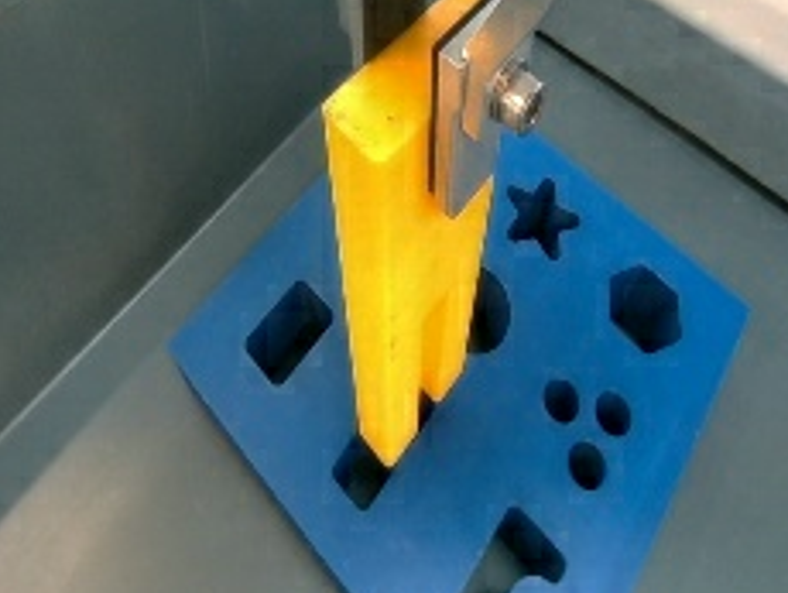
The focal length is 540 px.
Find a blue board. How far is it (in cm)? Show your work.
Location: (505, 550)
Endpoints: (331, 567), (641, 224)
Span in pixels = √((641 - 331)² + (567 - 224)²) = 462 px
True span ≈ 22.7 cm
Distance from the camera = focal length × true span / span in pixels = 540 × 22.7 / 462 = 26.5 cm
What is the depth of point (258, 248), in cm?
30.4
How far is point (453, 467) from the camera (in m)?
0.26
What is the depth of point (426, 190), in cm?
14.7
